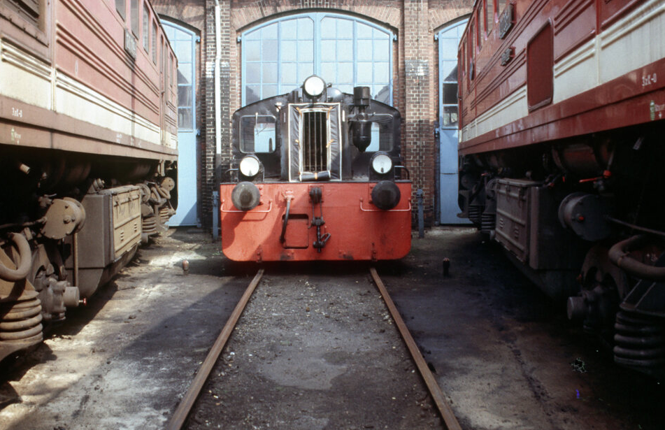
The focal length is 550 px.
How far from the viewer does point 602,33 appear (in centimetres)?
291

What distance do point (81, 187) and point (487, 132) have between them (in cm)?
438

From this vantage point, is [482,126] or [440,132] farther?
[440,132]

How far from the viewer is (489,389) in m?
3.38

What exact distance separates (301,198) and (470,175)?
11.0 ft

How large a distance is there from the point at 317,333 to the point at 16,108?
9.11ft

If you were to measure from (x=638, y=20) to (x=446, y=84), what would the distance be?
373 inches

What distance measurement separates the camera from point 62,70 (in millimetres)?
3381

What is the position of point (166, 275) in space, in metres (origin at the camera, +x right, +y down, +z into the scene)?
(-2.09, 0.76, 6.92)

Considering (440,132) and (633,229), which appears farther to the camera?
(440,132)

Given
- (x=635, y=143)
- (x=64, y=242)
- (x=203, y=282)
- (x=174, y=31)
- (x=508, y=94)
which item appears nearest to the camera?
(x=635, y=143)

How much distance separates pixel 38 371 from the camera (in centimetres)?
362

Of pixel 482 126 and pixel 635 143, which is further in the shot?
pixel 482 126

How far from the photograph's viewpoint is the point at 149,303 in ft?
18.1

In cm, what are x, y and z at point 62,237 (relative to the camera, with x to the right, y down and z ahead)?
(-193, 16, 389)

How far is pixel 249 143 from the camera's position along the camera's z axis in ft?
25.0

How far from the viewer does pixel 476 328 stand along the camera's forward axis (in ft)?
15.2

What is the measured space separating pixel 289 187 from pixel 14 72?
4261mm

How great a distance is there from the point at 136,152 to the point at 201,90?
6.02m

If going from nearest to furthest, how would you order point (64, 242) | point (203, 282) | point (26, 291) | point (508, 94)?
point (26, 291)
point (64, 242)
point (508, 94)
point (203, 282)

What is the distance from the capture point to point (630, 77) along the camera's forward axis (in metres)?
2.48

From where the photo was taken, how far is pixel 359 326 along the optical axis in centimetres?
466

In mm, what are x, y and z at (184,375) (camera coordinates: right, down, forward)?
(-947, 1030, 3557)
